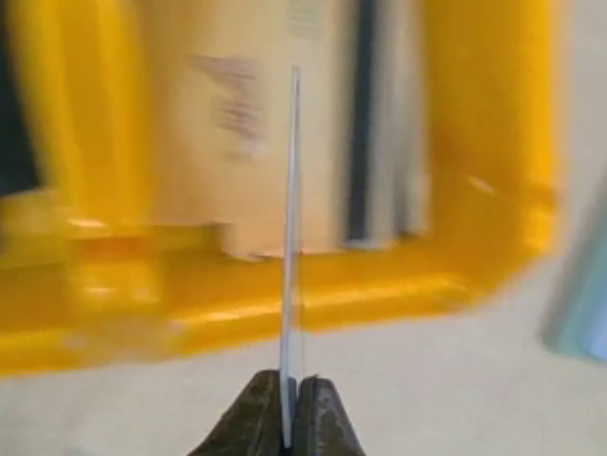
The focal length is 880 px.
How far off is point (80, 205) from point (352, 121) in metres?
0.098

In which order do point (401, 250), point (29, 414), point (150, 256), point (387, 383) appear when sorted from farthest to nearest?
point (387, 383) → point (29, 414) → point (401, 250) → point (150, 256)

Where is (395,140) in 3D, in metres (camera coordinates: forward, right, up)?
(0.281, 0.030, 0.028)

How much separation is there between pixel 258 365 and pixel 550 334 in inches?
4.69

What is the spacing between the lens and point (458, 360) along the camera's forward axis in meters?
0.344

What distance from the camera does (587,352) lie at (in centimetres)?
34.8

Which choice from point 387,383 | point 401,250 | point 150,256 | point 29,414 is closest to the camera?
point 150,256

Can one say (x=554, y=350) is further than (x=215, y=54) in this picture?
Yes

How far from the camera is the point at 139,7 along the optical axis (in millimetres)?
255

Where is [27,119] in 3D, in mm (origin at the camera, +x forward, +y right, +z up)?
(259, -80, 31)

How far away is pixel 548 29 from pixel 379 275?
9.6 centimetres

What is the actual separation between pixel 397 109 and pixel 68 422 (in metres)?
0.161

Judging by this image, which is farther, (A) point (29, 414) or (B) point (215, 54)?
(A) point (29, 414)

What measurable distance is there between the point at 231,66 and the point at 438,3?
6.6 cm

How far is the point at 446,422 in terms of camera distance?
353mm

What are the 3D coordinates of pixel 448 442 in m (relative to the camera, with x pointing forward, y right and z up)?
(0.356, 0.060, -0.088)

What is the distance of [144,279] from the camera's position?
220 mm

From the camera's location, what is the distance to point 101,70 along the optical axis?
0.203 meters

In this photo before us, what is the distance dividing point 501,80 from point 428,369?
14.0 cm

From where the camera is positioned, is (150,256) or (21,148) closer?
(150,256)

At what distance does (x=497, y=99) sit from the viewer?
0.244 m

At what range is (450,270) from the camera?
28.1 cm

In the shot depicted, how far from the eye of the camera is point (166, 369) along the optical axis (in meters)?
0.319
